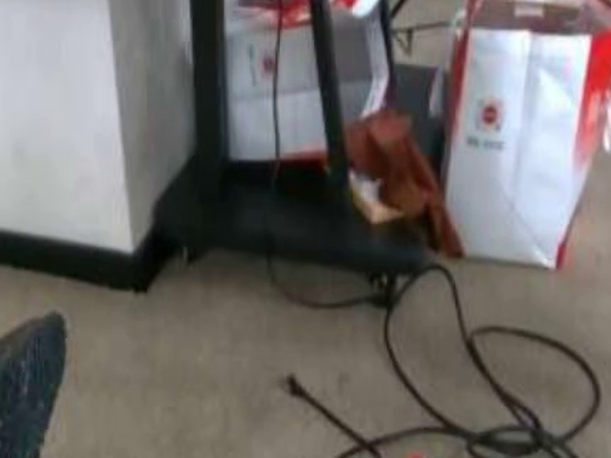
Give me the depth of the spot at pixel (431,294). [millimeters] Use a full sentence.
From where the picture was taken, the spot at pixel (431,294) is about 1062 mm away.
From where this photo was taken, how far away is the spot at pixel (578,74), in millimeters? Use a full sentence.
From the viewpoint of this photo, the spot at pixel (578,74) is 1048 mm away.
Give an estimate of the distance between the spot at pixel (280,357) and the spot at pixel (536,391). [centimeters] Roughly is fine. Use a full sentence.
A string stretched from the spot at pixel (280,357) to the spot at pixel (536,391) would measure 34 cm.
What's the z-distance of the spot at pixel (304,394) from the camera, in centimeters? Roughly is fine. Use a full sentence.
Along the camera's viewing axis, the spot at pixel (304,394) is 89 cm out.
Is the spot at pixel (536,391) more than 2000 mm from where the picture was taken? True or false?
false
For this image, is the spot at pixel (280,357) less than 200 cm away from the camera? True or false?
true
